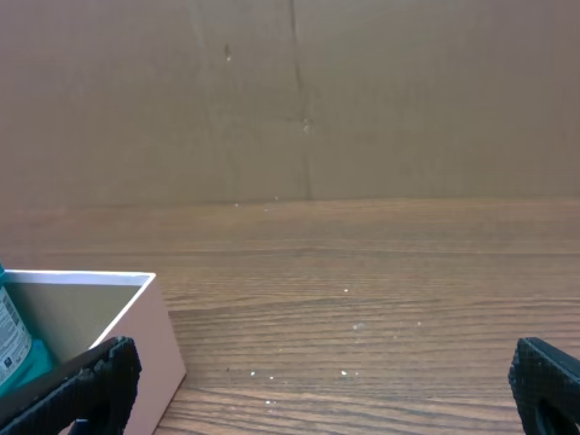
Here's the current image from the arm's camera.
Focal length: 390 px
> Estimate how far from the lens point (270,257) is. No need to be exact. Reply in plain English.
The z-distance from the camera to point (270,257) is 496 millimetres.
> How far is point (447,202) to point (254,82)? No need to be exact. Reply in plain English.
The distance separating point (447,202) and point (254,82) is roughly 336 millimetres.
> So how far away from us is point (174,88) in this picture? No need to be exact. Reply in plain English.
The camera is separated from point (174,88) by 596 millimetres.
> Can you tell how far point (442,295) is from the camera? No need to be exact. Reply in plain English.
The depth of point (442,295) is 389 millimetres.
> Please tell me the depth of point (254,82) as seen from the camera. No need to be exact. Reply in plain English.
The z-distance from the camera to point (254,82) is 569 millimetres.
